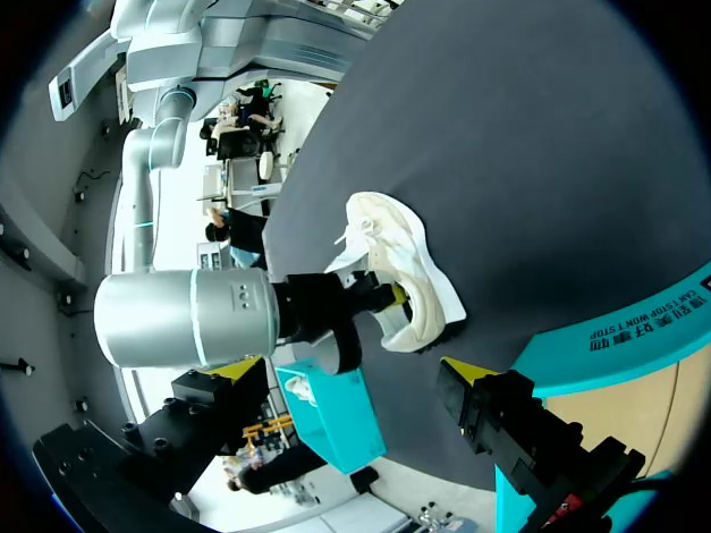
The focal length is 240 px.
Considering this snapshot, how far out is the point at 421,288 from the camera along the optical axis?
1.010 ft

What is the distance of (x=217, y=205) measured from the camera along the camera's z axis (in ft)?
10.229

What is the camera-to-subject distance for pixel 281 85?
3112 mm

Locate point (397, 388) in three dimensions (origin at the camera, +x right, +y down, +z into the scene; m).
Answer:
(0.089, 0.257, 0.455)

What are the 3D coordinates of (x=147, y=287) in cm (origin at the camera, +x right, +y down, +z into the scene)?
(-17.9, 1.7, 14.8)

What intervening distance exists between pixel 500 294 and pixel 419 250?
0.134 m

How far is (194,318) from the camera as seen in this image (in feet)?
0.534

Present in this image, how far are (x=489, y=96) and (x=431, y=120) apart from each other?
4.23 inches

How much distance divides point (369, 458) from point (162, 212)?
12.941 feet

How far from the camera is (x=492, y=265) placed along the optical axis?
275mm

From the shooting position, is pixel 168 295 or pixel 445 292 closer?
pixel 168 295

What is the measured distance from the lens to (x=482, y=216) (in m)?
0.278

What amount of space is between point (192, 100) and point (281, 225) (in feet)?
1.998

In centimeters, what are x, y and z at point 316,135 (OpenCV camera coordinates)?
(-11.0, -38.0, 61.5)

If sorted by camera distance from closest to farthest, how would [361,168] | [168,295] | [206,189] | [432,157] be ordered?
[168,295], [432,157], [361,168], [206,189]

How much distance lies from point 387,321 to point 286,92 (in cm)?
397.8

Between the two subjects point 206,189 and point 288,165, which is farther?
point 206,189

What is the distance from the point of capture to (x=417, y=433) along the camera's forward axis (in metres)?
0.411

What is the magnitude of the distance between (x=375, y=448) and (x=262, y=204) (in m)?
3.712

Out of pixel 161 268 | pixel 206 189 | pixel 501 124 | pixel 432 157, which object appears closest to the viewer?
pixel 501 124

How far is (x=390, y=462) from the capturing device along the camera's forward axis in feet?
5.785

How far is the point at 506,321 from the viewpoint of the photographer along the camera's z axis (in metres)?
0.262

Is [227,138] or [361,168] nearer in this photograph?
[361,168]
